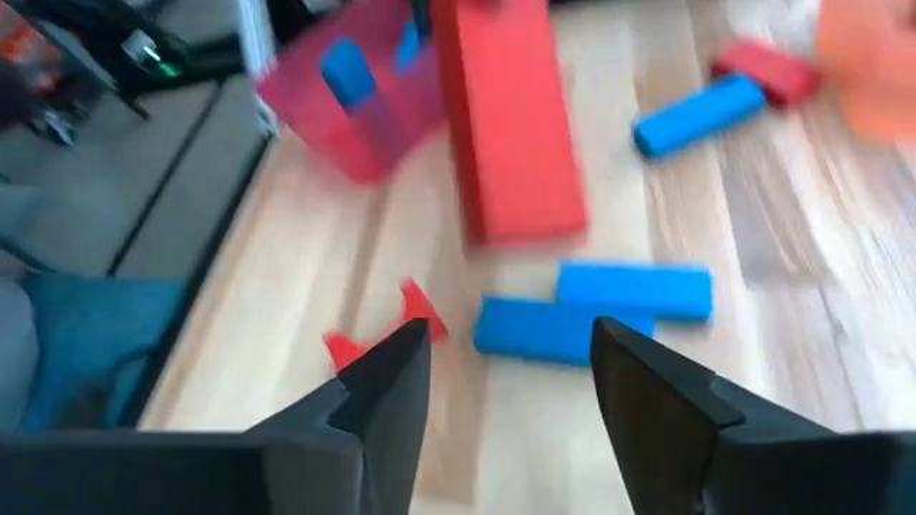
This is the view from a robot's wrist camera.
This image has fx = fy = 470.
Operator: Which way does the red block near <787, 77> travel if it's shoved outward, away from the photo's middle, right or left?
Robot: Right.
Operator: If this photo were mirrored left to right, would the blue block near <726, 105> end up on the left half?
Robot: Yes.
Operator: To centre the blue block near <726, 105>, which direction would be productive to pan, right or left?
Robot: Right.
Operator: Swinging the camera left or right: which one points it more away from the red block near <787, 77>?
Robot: Left.
